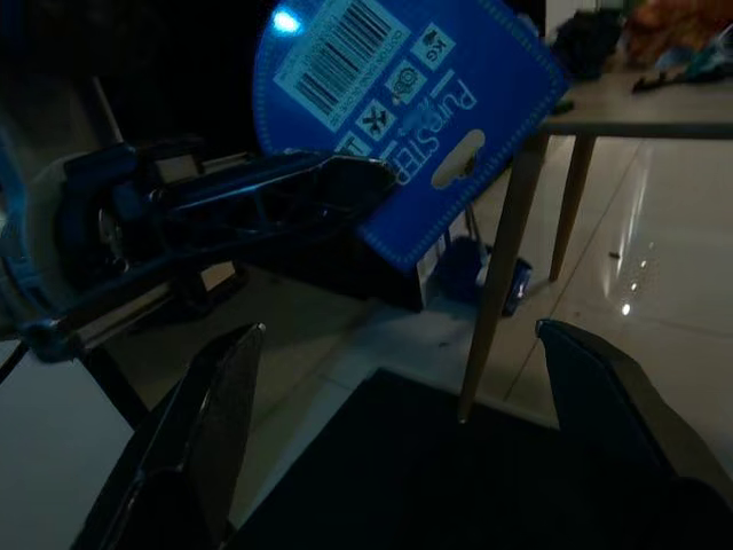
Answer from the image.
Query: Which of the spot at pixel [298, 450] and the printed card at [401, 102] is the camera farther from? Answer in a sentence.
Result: The more distant is the spot at pixel [298, 450].
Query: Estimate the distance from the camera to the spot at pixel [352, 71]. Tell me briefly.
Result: 0.140 m.
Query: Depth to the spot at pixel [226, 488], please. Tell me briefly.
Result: About 0.081 m from the camera.
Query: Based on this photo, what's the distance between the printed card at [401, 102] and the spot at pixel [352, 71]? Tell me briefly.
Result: Estimated: 0.017 m.
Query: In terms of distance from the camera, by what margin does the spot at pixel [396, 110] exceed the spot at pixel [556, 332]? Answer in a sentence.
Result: The gap is 0.040 m.
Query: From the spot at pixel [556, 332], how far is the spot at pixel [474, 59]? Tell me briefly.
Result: Close to 0.083 m.
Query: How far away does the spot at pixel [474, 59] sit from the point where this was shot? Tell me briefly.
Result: Maybe 0.137 m.
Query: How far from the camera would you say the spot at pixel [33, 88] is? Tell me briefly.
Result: About 0.136 m.
